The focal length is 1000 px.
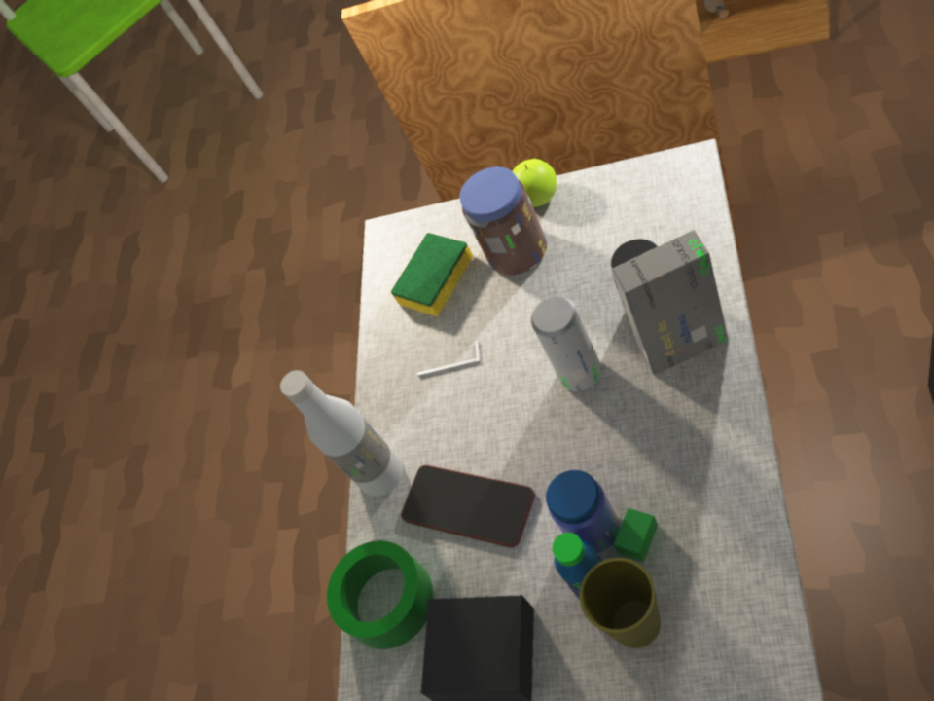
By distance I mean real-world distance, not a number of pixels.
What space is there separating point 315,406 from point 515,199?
0.36 metres

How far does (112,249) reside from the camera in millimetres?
2885

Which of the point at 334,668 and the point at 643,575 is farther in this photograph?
the point at 334,668

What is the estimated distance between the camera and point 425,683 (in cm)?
102.3

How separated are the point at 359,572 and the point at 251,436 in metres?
1.29

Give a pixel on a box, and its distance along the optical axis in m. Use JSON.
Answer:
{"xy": [672, 302], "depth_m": 1.071}

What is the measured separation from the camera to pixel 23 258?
3.00m

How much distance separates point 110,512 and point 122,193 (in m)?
1.07

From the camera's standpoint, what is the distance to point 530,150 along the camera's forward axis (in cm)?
180.2

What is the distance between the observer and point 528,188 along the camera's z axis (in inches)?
51.95

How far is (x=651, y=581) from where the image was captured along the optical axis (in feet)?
3.12

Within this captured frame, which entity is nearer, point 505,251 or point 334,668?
point 505,251

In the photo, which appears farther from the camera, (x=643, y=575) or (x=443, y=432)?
(x=443, y=432)

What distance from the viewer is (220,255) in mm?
2724

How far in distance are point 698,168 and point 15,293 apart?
7.526 feet

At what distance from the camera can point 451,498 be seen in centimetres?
116.7

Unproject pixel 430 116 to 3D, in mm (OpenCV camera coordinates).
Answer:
(-63, -404, 1729)

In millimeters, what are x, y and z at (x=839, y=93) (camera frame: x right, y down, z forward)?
(861, -593, 2319)
